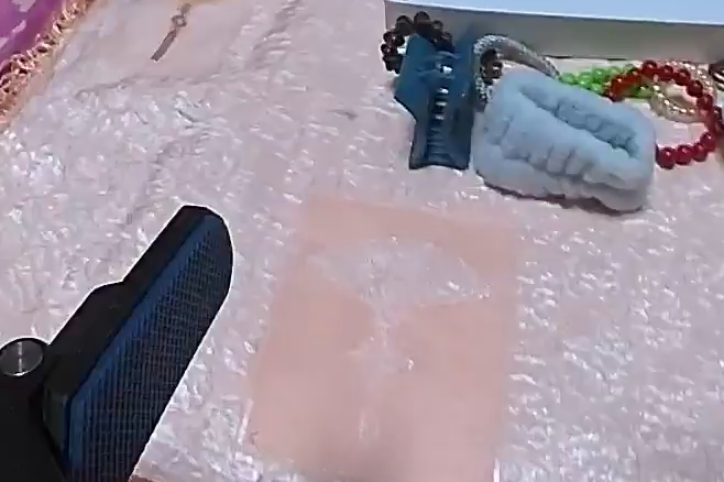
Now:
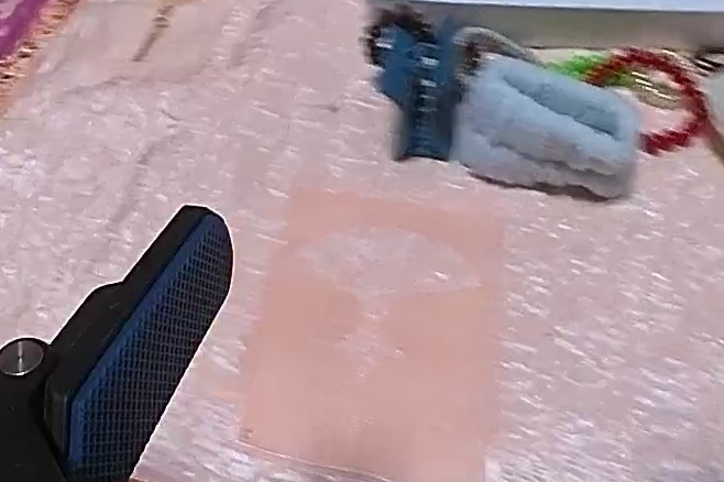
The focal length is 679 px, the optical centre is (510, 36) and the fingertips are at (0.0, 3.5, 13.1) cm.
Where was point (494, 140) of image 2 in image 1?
[510, 152]
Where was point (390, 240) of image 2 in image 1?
[403, 249]
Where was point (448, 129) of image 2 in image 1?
[465, 138]
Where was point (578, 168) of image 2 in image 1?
[591, 182]
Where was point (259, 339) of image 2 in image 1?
[268, 344]
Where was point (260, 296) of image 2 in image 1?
[270, 302]
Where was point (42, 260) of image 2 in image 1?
[56, 257]
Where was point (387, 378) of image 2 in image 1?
[396, 386]
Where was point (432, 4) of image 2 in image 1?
[452, 12]
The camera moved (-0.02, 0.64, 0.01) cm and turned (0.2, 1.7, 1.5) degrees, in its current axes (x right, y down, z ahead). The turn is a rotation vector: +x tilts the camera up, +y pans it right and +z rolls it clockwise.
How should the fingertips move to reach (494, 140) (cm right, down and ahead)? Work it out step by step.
In image 1: (510, 152)
Lens distortion: small
With the camera's turn undone = (510, 152) rotated by (-0.2, -1.7, -1.5) degrees = (493, 155)
Shift in y = 155 - 140 = 15 px
Pixels from centre = 155 - 36 = 119 px
Depth = (focal length * move down - pixels from centre * move ahead) / shift = (679 * 0.64 - 119 * 0.01) / 15 = (434.56 - 1.19) / 15 = 433.37 / 15 = 28.9 cm
Right of the camera = (x - centre x) * depth / focal length = (494 - 510) * 28.9 / 679 = -0.7 cm
Down from the camera = (y - centre y) * depth / focal length = (140 - 36) * 28.9 / 679 = 4.4 cm
Offset = (right, down, depth) - fingertips = (-0.7, 4.4, 28.9) - (0.0, 3.5, 13.1) = (-0.7, 0.9, 15.8) cm
Between the fingers? no
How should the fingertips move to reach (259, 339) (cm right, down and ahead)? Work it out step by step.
In image 1: (268, 344)
Lens distortion: large, but it has little effect on this depth
With the camera's turn undone = (268, 344) rotated by (-0.2, -1.7, -1.5) degrees = (253, 357)
Shift in y = 357 - 339 = 18 px
Pixels from centre = 357 - 36 = 321 px
Depth = (focal length * move down - pixels from centre * move ahead) / shift = (679 * 0.64 - 321 * 0.01) / 18 = (434.56 - 3.21) / 18 = 431.35 / 18 = 24.0 cm
Right of the camera ≈ -10.1 cm
Down from the camera ≈ 12.2 cm
Offset = (right, down, depth) - fingertips = (-10.1, 12.2, 24.0) - (0.0, 3.5, 13.1) = (-10.1, 8.7, 10.9) cm
Between the fingers? no
